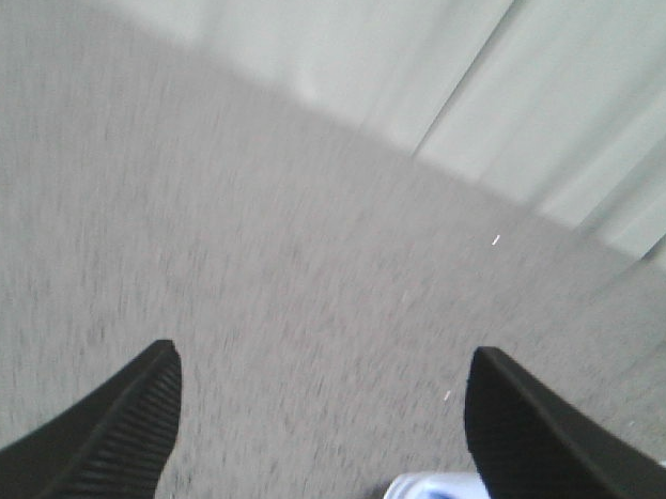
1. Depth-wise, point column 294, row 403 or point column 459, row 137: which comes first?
Point column 294, row 403
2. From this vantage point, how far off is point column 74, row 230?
289 mm
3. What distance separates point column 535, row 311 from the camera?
475 mm
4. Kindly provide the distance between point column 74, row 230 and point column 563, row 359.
379 mm
